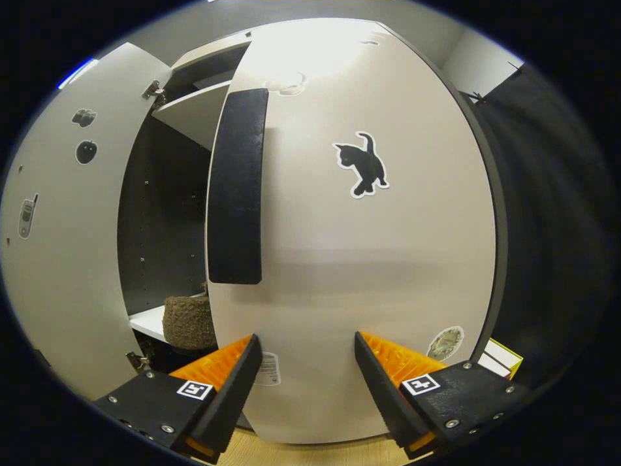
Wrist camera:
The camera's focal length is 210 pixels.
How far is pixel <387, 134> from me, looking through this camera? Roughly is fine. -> approx. 0.15 m
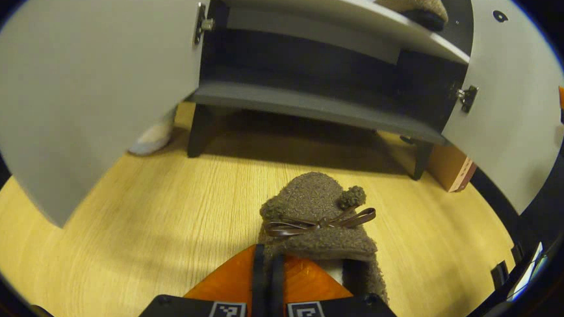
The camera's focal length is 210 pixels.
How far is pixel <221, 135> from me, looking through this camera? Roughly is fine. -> approx. 0.40 m
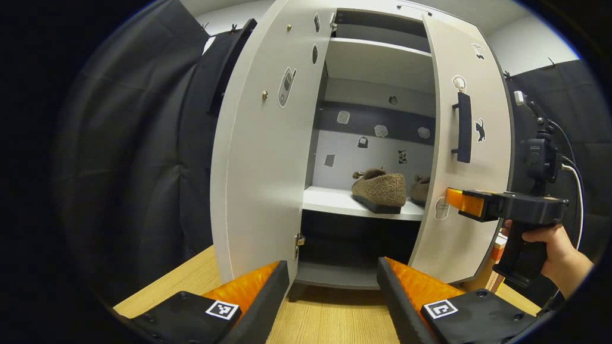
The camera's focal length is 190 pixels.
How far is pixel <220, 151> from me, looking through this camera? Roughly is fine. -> approx. 0.13 m
